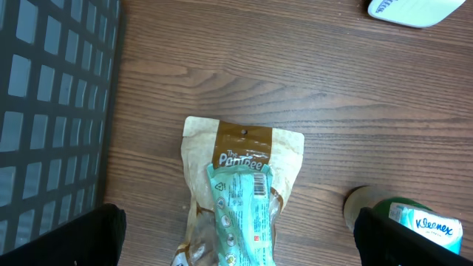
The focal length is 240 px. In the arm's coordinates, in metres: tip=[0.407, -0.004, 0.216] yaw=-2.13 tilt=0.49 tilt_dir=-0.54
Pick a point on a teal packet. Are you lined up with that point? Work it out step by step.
Teal packet: pixel (240, 184)
Spot straight below the gripper: (237, 168)
Error right in the picture ≈ 0.004 m
Error up in the picture ≈ -0.016 m
Picture right, in the arm's axes = (cos(yaw), sin(yaw)) = (cos(-2.13), sin(-2.13)) = (-0.531, -0.848)
Picture up, in the arm's axes = (-sin(yaw), cos(yaw)) = (0.848, -0.531)
Move = error right · picture right + error up · picture up = 0.004 · (-0.531, -0.848) + (-0.016) · (0.848, -0.531) = (-0.016, 0.005) m
Goal = tip + move = (0.407, -0.004) + (-0.016, 0.005) = (0.391, 0.001) m
Distance to move = √((-0.016)² + 0.005²) = 0.017 m
Lined up (within 0.02 m)? 0.017 < 0.02, so yes
